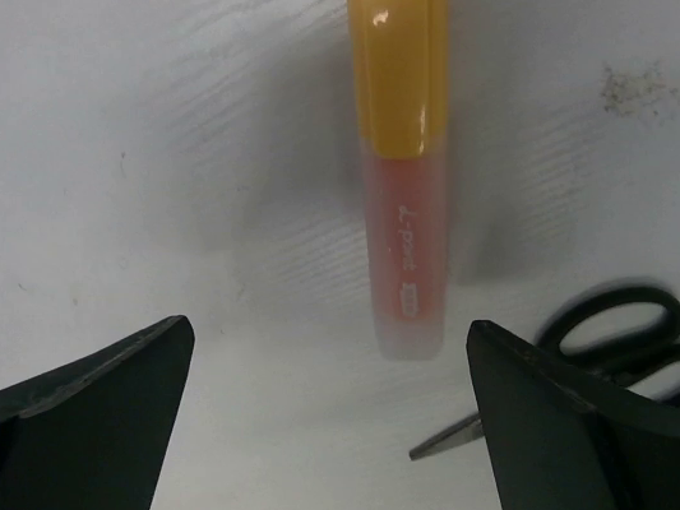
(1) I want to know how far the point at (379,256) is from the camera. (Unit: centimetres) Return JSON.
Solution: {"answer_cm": 15.5}
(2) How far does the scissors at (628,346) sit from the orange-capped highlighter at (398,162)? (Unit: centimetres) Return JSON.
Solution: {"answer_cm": 10.5}
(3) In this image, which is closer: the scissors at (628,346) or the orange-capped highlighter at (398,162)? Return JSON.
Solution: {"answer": "orange-capped highlighter"}
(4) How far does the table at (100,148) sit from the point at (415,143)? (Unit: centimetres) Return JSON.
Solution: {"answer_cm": 9.7}
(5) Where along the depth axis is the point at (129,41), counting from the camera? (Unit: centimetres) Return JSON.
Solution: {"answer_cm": 13.9}
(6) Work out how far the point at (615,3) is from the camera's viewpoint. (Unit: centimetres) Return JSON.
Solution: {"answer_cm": 12.0}
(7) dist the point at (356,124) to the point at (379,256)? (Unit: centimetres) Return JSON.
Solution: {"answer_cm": 4.0}
